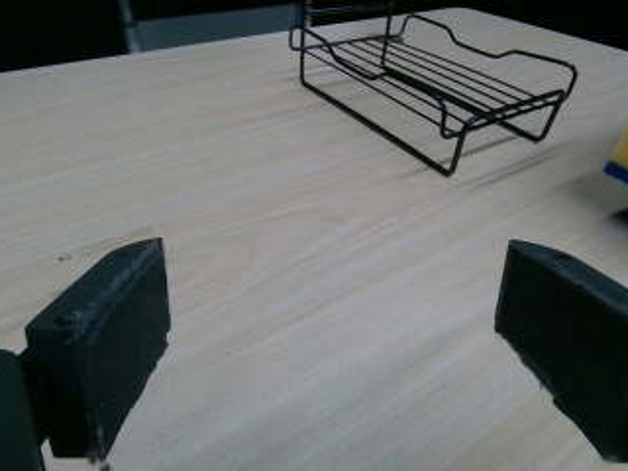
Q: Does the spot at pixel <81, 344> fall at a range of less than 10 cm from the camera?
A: yep
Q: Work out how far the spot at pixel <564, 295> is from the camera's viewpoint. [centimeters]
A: roughly 8.3 cm
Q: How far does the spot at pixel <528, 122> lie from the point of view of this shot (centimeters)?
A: roughly 38.1 cm
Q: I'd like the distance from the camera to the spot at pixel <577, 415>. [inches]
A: roughly 3.2 in
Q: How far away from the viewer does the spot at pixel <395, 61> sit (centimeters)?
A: roughly 48.1 cm
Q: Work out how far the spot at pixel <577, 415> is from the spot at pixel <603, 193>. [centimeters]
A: roughly 27.4 cm
